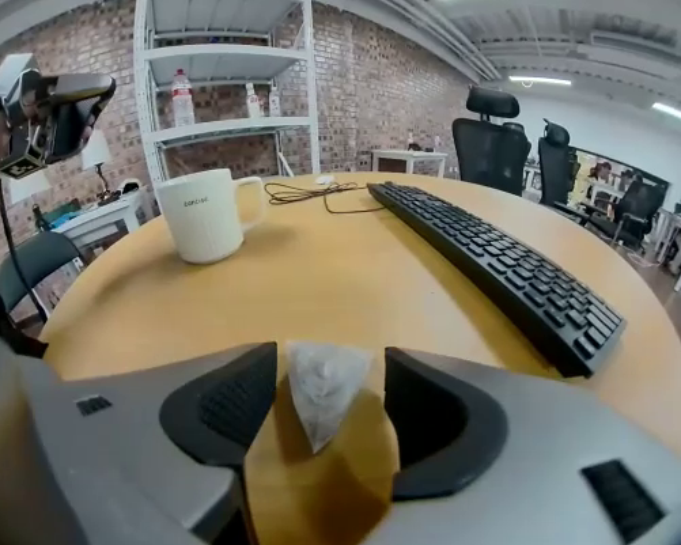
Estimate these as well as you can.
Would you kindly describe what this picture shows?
A gripper holds a small whitish object over a round wooden table with a white mug and a black keyboard, in a room with brick walls, shelves and office chairs.
Can you tell how far the spot at (174, 137) is from the camera?
65.2 centimetres
The white cup at (204, 215) and the spot at (305, 152): how much farther off is the second one?
145.7 centimetres
between the wooden table at (351, 298) and the spot at (491, 165) which is further from camera
the spot at (491, 165)
Between the spot at (485, 328) and the spot at (374, 392), which is further from where the shot was taken?
the spot at (485, 328)
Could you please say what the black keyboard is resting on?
The round wooden table
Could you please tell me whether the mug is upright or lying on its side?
Upright
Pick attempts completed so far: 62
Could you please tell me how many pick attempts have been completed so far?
So far, 62 pick attempts have been completed.
